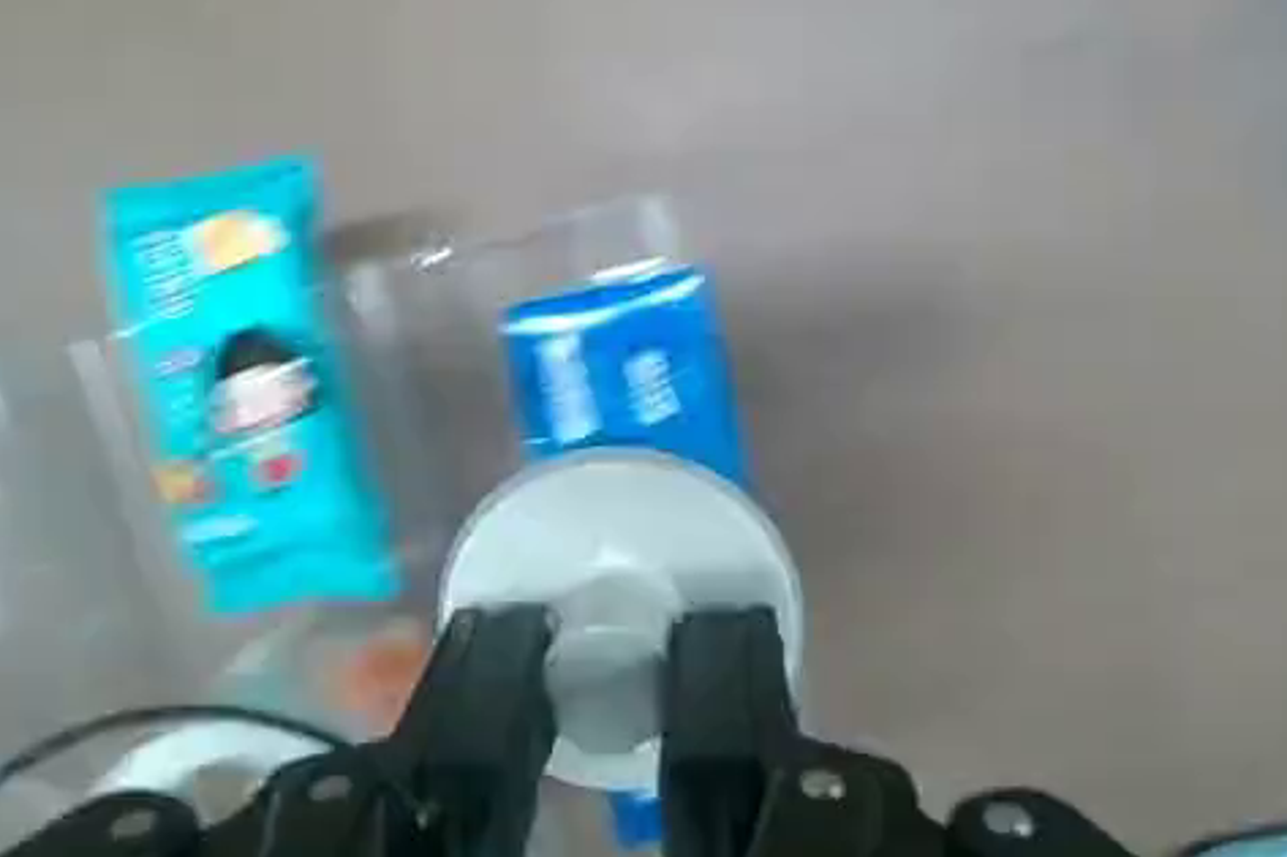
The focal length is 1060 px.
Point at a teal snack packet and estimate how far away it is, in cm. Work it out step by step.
Pixel: (276, 507)
Edges: (199, 177), (291, 602)
Apparent span = √((291 − 199)² + (602 − 177)²) = 435 px
Physical span ≈ 11.9 cm
Depth = focal length × physical span ÷ apparent span = 1060 × 11.9 ÷ 435 = 29.0 cm
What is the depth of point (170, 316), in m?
0.275
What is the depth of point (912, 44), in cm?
38.4
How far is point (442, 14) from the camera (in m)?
0.388
